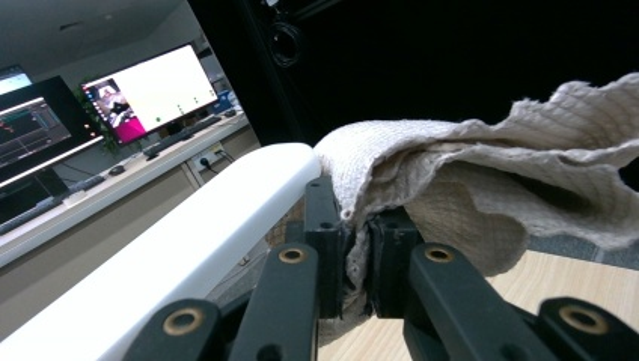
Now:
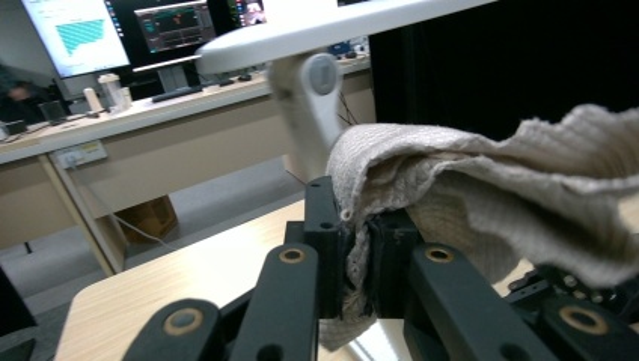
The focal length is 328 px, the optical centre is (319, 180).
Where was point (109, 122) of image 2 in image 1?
out of view
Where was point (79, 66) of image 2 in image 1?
out of view
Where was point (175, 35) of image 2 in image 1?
[12, 146]
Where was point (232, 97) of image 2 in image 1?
[102, 200]
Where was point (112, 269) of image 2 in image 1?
out of view
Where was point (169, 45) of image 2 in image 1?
[8, 160]
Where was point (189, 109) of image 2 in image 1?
[47, 232]
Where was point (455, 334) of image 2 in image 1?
on the gripper
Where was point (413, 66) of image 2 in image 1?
[292, 113]
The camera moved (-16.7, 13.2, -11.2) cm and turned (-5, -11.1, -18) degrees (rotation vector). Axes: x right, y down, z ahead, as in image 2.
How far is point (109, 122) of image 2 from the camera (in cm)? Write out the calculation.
Same point in image 1: out of view, so can't triangulate
Depth by eye: about 141.1 cm
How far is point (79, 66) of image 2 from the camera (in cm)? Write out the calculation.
Same point in image 1: out of view, so can't triangulate
Depth by eye: about 371.2 cm
